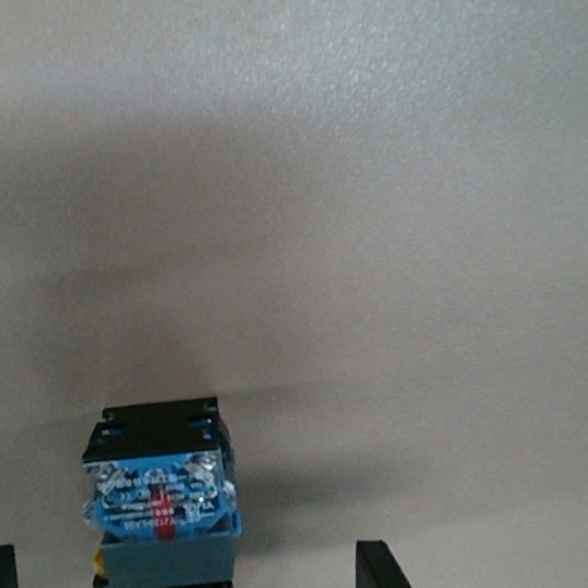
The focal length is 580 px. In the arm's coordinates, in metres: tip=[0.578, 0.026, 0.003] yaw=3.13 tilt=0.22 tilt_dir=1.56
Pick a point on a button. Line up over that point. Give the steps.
Button: at (168, 557)
Where the gripper would land: (187, 552)
Gap right in the image ≈ -0.002 m
Gap up in the image ≈ 0.018 m
Image right, in the arm's axes = (cos(yaw), sin(yaw)) = (cos(3.13), sin(3.13)) = (-1.000, 0.012)
Image up, in the arm's axes = (-sin(yaw), cos(yaw)) = (-0.012, -1.000)
Move = gap right × image right + gap up × image up = -0.002 × (-1.000, 0.012) + 0.018 × (-0.012, -1.000) = (0.002, -0.018) m
New position = tip + move = (0.578, 0.026) + (0.002, -0.018) = (0.580, 0.008) m
Length of the move = √(0.002² + (-0.018)²) = 0.018 m
Lined up already (within 0.02 m)? 0.018 < 0.02, so yes
